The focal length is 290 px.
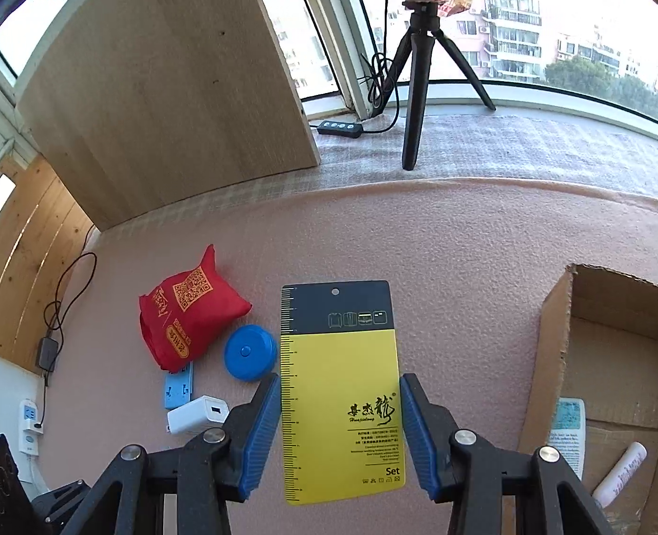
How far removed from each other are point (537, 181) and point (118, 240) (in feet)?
2.215

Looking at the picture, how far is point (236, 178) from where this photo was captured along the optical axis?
1.292ft

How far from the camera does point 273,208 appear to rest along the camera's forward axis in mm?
340

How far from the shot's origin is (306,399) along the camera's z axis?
111 millimetres

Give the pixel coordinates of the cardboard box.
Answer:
[622,355]

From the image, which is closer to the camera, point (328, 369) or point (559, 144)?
point (328, 369)

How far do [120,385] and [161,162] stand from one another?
32.7cm

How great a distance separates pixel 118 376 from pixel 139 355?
5.3 centimetres

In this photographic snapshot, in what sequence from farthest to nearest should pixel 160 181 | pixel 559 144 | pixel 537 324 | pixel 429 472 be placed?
pixel 160 181, pixel 559 144, pixel 537 324, pixel 429 472

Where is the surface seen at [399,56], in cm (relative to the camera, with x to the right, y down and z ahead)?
(7.9, -25.5, 27.5)

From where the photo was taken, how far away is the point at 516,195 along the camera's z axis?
0.249 meters

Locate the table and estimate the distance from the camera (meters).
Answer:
(456, 260), 0.235 meters

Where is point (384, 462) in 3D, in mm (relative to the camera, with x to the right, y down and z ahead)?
(22, 76, 95)

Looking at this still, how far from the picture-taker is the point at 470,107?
1.148ft

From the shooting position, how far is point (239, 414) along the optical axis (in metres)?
0.085

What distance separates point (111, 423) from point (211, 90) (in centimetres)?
43.5

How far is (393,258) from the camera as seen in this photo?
255 mm

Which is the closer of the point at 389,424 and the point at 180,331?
the point at 389,424

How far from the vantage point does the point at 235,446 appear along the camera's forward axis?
0.068 m
